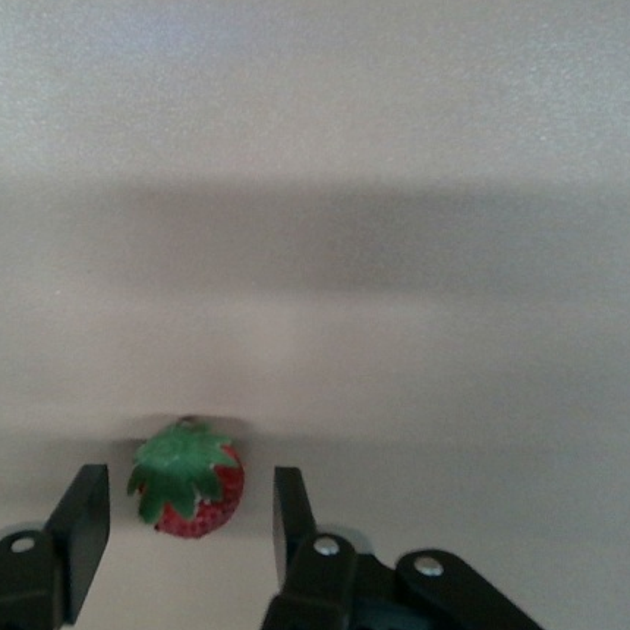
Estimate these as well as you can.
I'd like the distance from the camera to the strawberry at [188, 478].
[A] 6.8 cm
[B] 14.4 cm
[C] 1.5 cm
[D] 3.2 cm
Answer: [B] 14.4 cm
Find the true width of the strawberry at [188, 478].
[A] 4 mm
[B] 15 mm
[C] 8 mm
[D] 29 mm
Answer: [D] 29 mm
